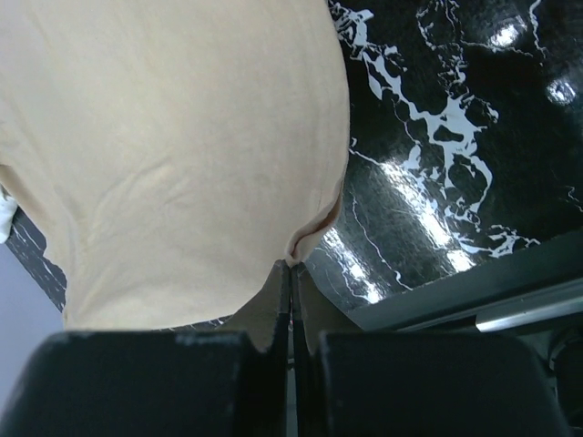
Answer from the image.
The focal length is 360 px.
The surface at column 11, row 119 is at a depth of 48 cm.
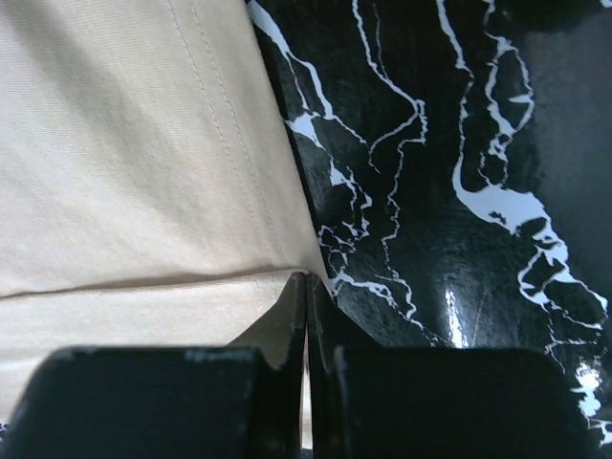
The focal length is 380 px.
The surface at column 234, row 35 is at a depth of 11 cm.
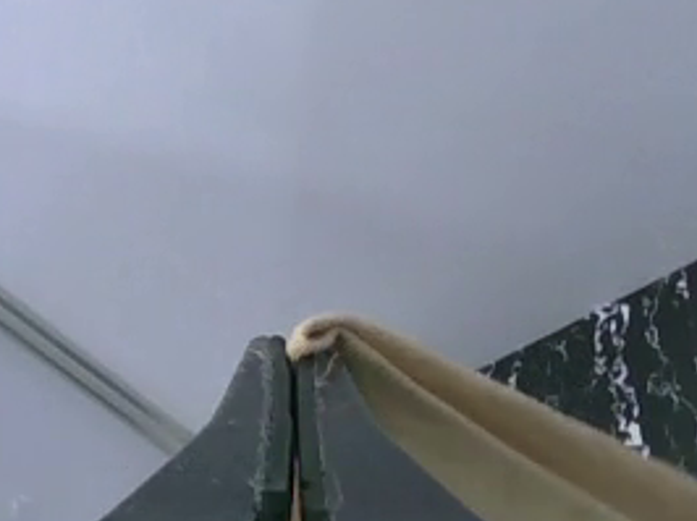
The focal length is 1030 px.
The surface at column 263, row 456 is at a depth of 10 cm.
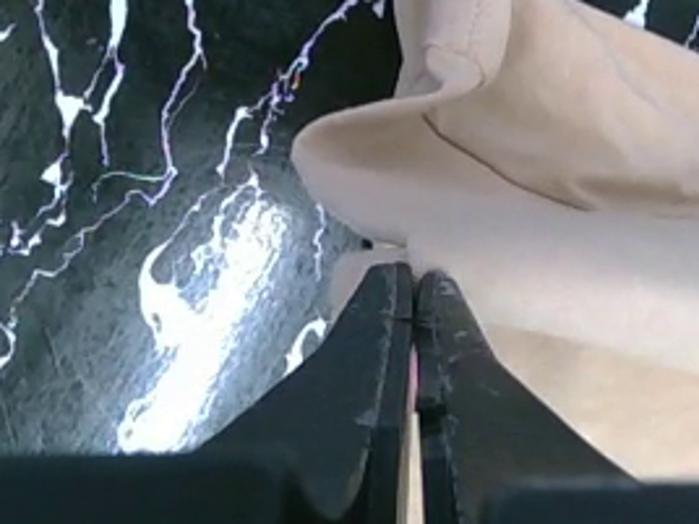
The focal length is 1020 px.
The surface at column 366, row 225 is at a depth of 26 cm.
